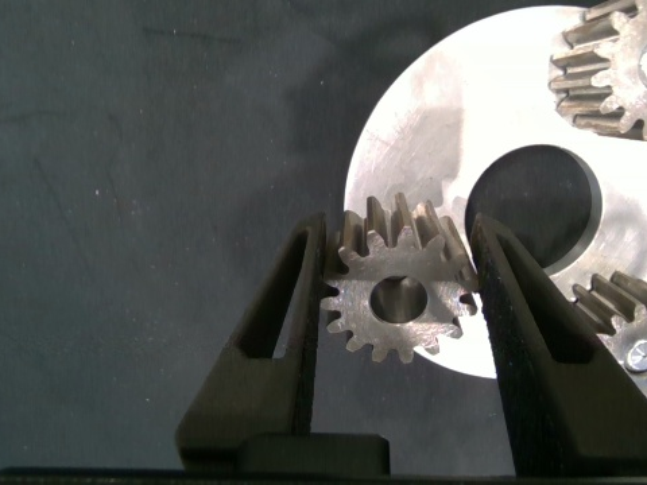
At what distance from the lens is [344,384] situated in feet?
0.616

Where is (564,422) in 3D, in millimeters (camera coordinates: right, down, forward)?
(37, 27, 63)

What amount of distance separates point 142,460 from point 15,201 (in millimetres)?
122

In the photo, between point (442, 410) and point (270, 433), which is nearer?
point (270, 433)

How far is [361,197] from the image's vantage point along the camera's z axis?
0.159 m

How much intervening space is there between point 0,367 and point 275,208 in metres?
0.135

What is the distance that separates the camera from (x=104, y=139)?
0.534 feet

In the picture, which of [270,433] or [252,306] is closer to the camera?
[270,433]

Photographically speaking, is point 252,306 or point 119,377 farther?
point 119,377

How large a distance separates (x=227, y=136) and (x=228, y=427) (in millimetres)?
116

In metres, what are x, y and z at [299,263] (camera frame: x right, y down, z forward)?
(-0.005, 0.005, 0.105)

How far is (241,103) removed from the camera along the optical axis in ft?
0.515

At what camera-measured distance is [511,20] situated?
140 millimetres

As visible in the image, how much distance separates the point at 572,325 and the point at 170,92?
5.67 inches

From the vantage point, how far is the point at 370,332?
11.8cm

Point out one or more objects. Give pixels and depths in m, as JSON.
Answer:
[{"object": "disc", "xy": [429, 160], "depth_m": 0.154}]

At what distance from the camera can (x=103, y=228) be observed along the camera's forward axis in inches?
6.79

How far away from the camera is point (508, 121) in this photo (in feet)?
0.490
